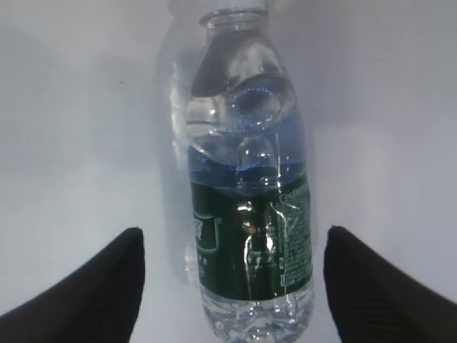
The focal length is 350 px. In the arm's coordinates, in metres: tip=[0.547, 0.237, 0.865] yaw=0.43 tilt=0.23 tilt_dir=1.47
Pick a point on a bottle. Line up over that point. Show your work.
Bottle: at (246, 160)
Spot straight below the gripper: (223, 214)
Offset right in the picture ≈ 0.010 m
Offset up in the picture ≈ 0.026 m
Picture right, in the arm's axes = (cos(yaw), sin(yaw)) = (cos(0.43), sin(0.43)) = (0.909, 0.417)
Picture up, in the arm's axes = (-sin(yaw), cos(yaw)) = (-0.417, 0.909)
Move = offset right × picture right + offset up × picture up = 0.010 × (0.909, 0.417) + 0.026 × (-0.417, 0.909) = (-0.002, 0.028) m
Goal = tip + move = (0.547, 0.237) + (-0.002, 0.028) = (0.545, 0.265) m
Distance to move = √((-0.002)² + 0.028²) = 0.028 m
Lined up before the move (within 0.02 m)? 0.028 ≥ 0.02, so no
